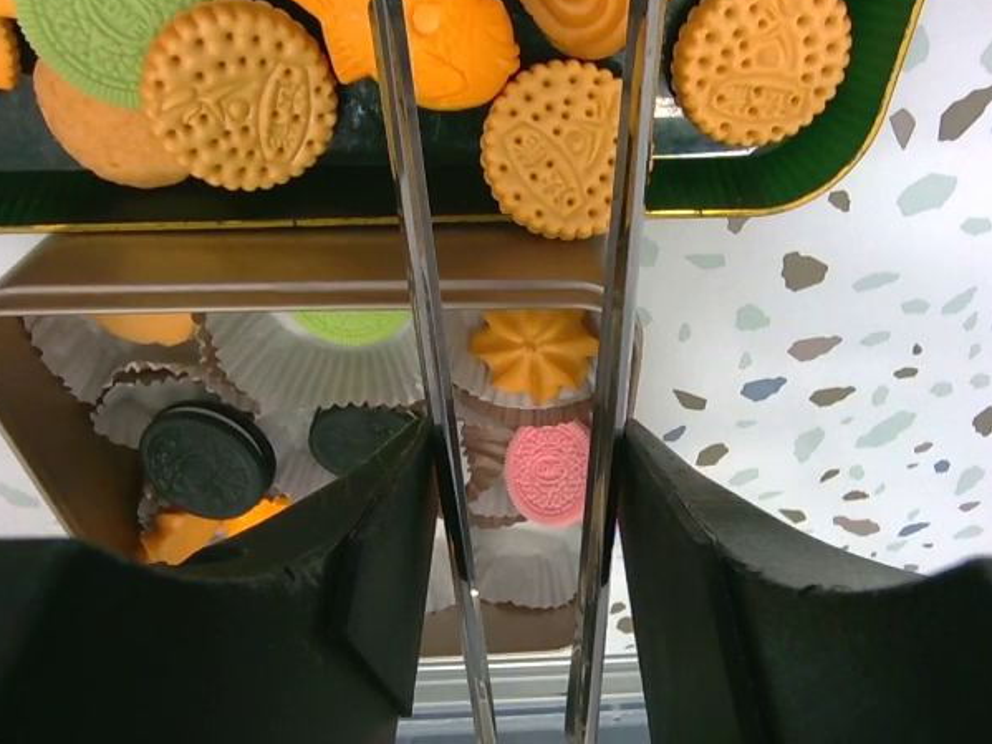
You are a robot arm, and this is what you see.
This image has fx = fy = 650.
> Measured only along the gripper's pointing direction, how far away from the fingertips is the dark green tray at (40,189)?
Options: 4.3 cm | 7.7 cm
7.7 cm
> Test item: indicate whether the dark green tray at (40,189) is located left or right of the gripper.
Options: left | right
left
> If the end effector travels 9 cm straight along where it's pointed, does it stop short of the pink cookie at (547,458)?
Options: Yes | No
No
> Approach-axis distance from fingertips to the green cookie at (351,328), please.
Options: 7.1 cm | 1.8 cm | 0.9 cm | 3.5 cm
7.1 cm
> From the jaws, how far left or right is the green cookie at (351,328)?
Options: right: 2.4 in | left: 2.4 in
left: 2.4 in
